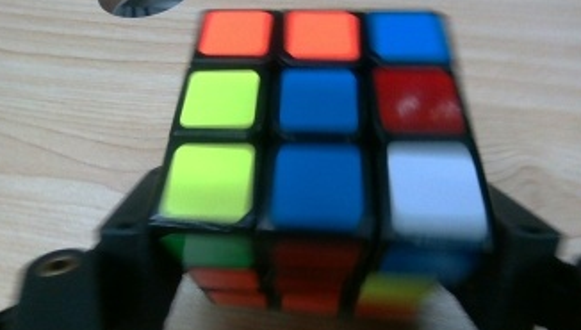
1. depth of the point at 59,50
(in centimeters) Return JSON.
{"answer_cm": 17}
2. distance camera the point at 298,123
(in centimeters) Return JSON.
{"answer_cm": 7}
3. What's the range from the camera to the point at 421,277 in centimeters? Return JSON.
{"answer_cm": 7}
4. I want to know how far the point at 403,8 is from the camera. (in centimeters) Return JSON.
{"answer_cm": 18}
5. The point at 337,329 and the point at 134,113: which of them is farther from the lens? Return JSON.
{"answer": "point at 134,113"}
6. Compute the depth of the point at 0,18 in camera coordinates. (in centimeters) Return JSON.
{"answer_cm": 19}
